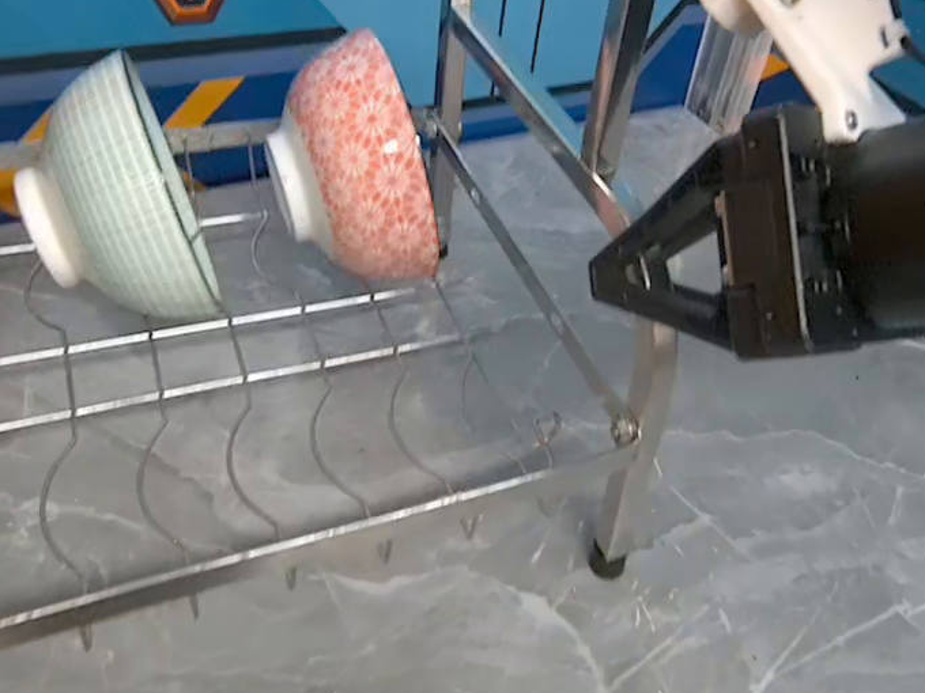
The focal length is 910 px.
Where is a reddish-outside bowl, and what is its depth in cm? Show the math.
Pixel: (350, 108)
Opposite edges: (316, 177), (418, 145)
Size in pixels = sqrt((418 - 316)^2 + (177 - 145)^2) = 107 px
Physical size: about 4.7 cm
Depth = focal length * physical size / size in pixels = 910 * 4.7 / 107 = 40.0 cm
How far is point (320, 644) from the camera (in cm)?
36.1
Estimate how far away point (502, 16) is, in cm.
67.1
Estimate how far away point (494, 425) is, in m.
0.467
